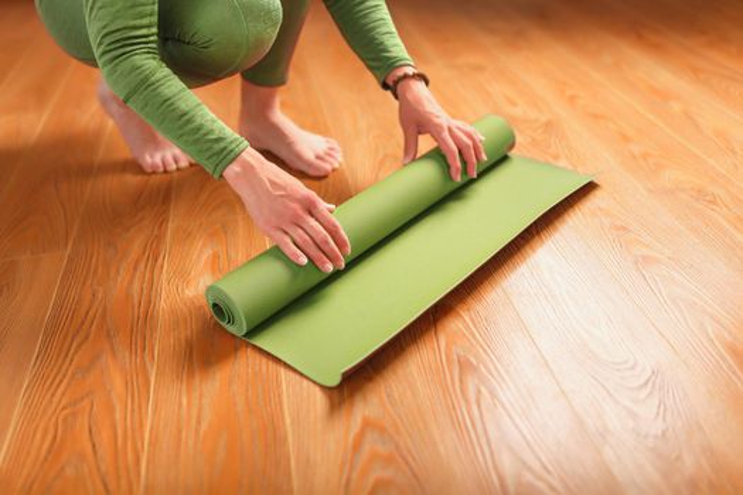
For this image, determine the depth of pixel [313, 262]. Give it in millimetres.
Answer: I'd say 1334 mm.
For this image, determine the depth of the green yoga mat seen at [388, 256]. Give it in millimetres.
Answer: I'd say 1435 mm.
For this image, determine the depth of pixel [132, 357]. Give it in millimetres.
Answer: I'd say 1319 mm.
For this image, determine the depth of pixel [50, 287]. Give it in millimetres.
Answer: I'd say 1456 mm.
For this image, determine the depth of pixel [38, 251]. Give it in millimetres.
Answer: I'd say 1541 mm.
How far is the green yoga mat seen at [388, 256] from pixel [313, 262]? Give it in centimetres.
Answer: The distance is about 14.4 cm.
